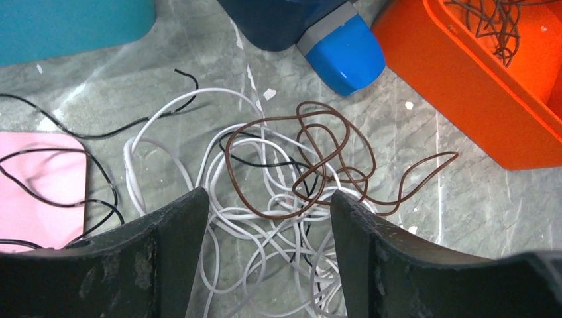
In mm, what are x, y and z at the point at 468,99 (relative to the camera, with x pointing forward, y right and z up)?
(203, 135, 44)

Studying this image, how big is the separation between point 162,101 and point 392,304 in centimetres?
15.3

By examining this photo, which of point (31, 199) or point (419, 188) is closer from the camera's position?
point (31, 199)

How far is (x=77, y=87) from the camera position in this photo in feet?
0.501

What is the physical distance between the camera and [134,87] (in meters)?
0.162

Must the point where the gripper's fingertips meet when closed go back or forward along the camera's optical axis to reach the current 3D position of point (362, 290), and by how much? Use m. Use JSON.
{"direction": "back", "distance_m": 0.058}

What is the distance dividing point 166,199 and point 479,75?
8.18 inches

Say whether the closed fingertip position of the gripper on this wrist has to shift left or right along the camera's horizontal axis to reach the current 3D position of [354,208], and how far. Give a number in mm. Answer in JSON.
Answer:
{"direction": "right", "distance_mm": 35}

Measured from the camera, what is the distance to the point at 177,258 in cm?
10.4

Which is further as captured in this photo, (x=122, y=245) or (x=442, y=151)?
(x=442, y=151)

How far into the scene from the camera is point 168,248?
9.5 centimetres

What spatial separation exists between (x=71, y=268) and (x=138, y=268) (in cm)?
2.6

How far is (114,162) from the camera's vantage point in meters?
0.154

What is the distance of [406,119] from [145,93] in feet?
0.599

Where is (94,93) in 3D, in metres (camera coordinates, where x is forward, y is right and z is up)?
(0.155, -0.102, 0.037)

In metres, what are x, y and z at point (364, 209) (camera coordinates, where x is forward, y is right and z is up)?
(0.111, 0.033, -0.019)

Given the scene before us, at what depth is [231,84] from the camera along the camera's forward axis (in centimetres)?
18.0

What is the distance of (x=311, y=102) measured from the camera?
195 mm

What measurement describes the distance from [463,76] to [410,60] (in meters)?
0.036

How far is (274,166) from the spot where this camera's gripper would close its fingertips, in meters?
0.034

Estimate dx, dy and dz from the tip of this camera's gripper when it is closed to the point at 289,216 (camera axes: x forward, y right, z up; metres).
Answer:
(0.029, 0.012, -0.018)

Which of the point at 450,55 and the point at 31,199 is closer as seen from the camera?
the point at 31,199

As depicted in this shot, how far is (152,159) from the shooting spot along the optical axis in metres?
0.160

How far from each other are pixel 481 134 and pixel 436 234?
0.088 metres

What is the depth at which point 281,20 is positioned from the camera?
157mm

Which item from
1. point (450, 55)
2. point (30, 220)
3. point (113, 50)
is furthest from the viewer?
point (450, 55)

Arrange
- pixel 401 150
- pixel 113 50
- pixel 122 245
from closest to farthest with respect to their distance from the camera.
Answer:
1. pixel 122 245
2. pixel 113 50
3. pixel 401 150
